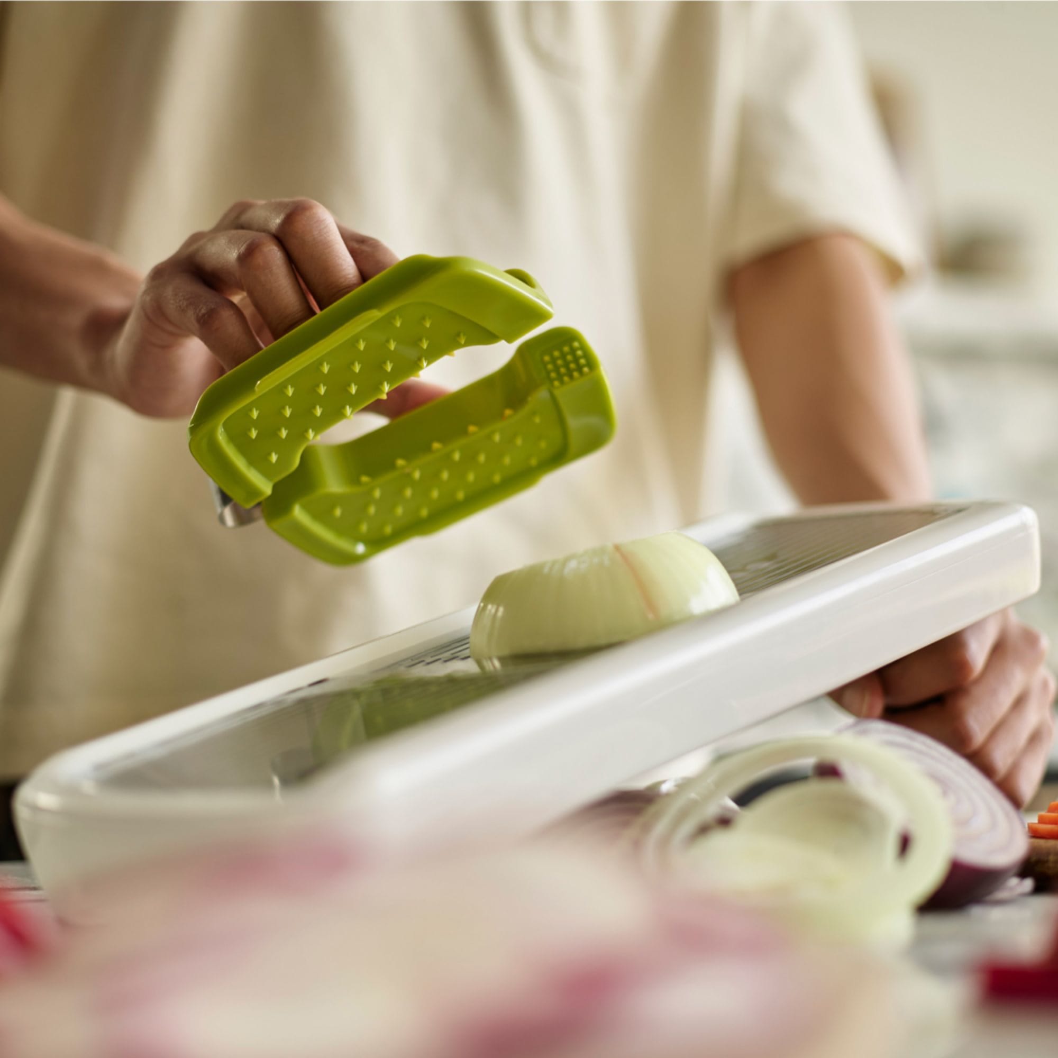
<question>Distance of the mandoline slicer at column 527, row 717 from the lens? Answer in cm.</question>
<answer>49.0</answer>
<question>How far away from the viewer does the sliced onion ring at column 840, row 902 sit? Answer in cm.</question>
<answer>46.2</answer>
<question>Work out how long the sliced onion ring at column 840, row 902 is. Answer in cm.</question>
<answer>7.8</answer>
